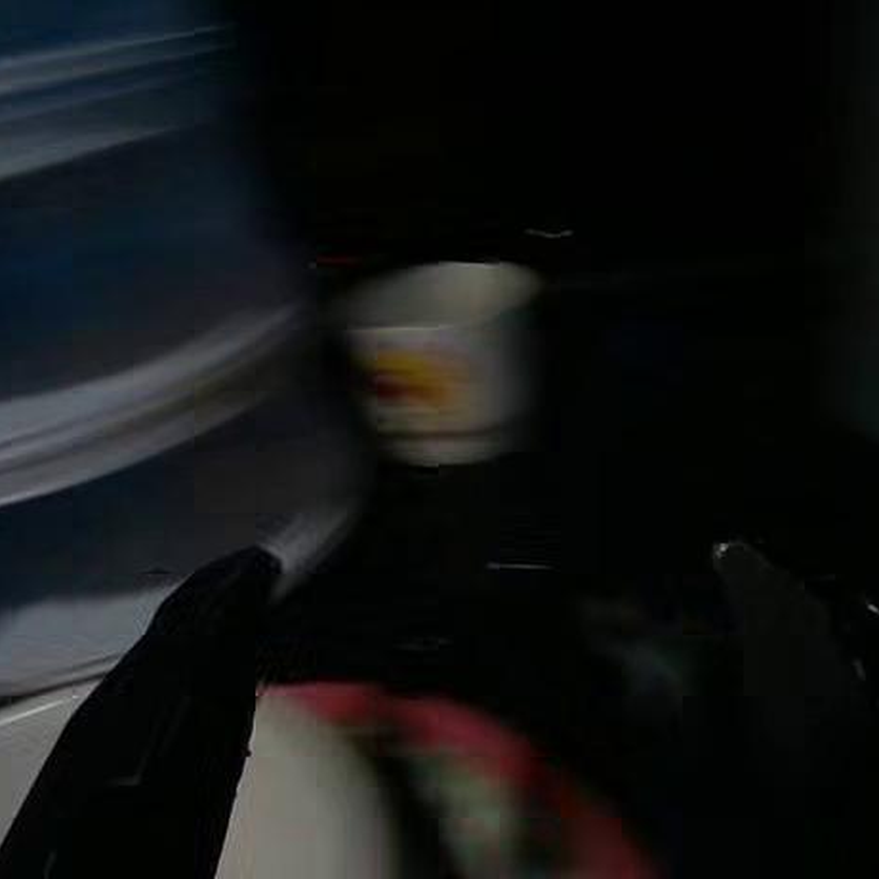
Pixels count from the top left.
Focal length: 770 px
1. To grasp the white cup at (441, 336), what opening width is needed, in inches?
Approx. 3 inches
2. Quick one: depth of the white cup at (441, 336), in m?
Approx. 0.36 meters
